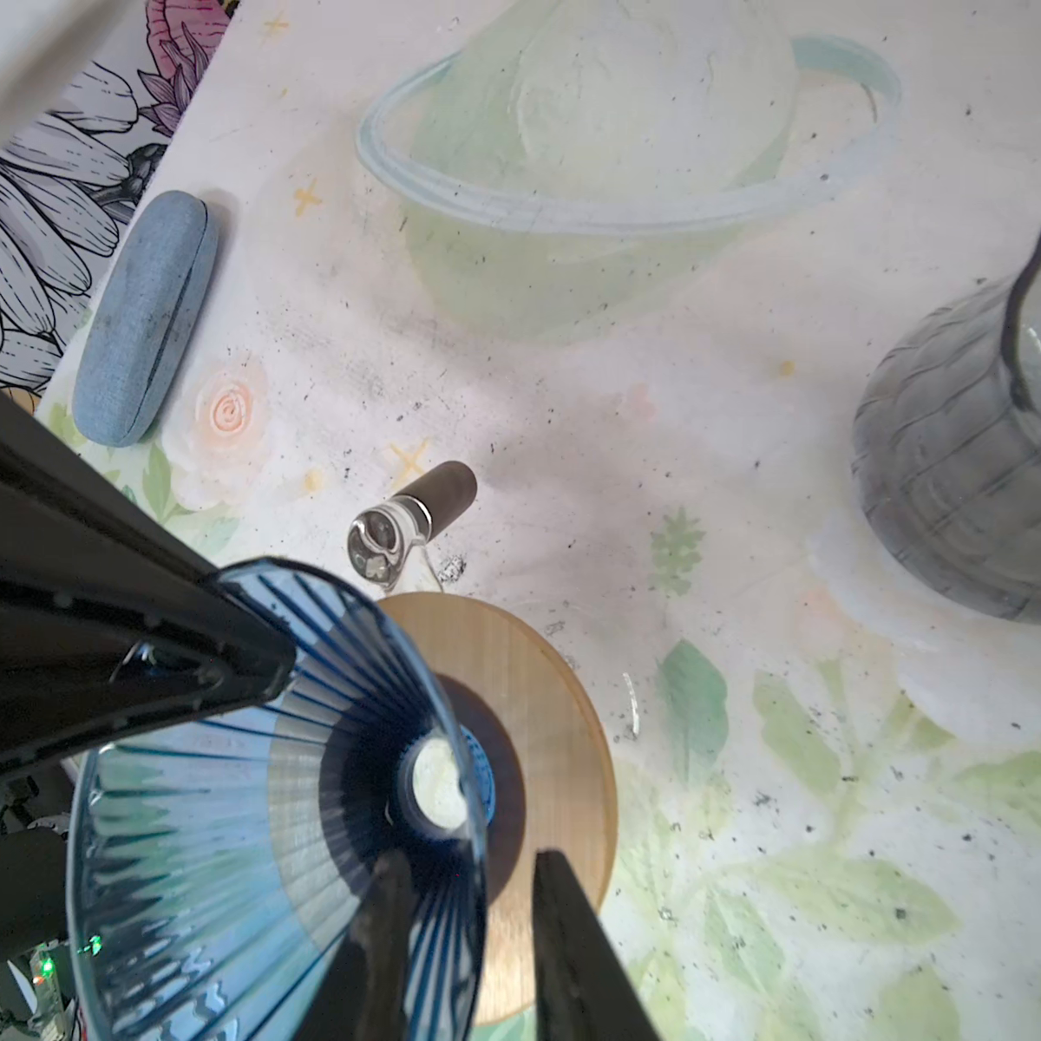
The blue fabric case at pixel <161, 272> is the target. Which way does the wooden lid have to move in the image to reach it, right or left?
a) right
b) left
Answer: b
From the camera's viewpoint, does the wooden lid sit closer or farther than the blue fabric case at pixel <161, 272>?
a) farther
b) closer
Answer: b
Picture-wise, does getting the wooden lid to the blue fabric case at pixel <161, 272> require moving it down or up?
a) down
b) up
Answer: b
